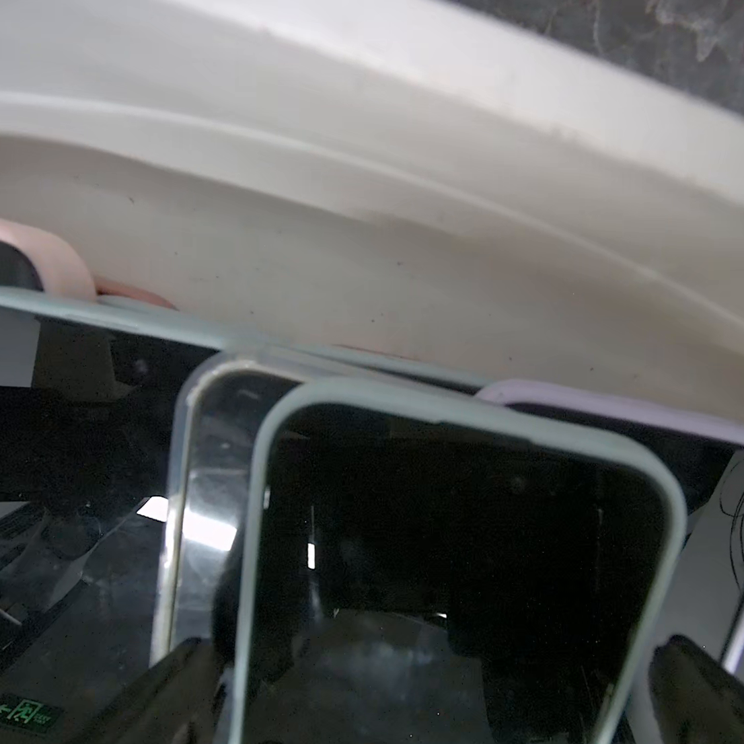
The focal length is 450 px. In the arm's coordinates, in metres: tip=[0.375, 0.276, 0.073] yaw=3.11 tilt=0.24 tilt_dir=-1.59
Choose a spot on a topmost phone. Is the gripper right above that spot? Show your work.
Topmost phone: at (453, 594)
Spot straight below the gripper: (439, 659)
Error right in the image: about 0.003 m
Error up in the image: about 0.015 m
Image right, in the arm's axes = (cos(yaw), sin(yaw)) = (cos(3.11), sin(3.11)) = (-1.000, 0.032)
Image up, in the arm's axes = (-sin(yaw), cos(yaw)) = (-0.032, -1.000)
Move = error right * image right + error up * image up = 0.003 * (-1.000, 0.032) + 0.015 * (-0.032, -1.000) = (-0.003, -0.015) m
Goal = tip + move = (0.375, 0.276) + (-0.003, -0.015) = (0.372, 0.261) m
Length of the move = sqrt((-0.003)^2 + (-0.015)^2) = 0.015 m
Lined up (within 0.02 m)? 0.015 < 0.02, so yes
